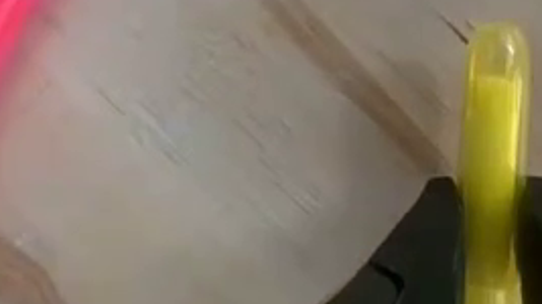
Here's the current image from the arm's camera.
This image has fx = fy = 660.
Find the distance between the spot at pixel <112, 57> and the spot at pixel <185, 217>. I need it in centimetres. 3.1 centimetres
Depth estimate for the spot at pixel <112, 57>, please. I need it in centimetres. 12.2 centimetres
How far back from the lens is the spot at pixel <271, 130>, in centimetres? 11.9 centimetres
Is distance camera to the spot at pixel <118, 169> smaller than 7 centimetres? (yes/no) No
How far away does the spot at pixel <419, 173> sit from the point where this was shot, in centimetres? 11.4 centimetres
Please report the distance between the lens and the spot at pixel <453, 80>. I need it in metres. 0.107 metres
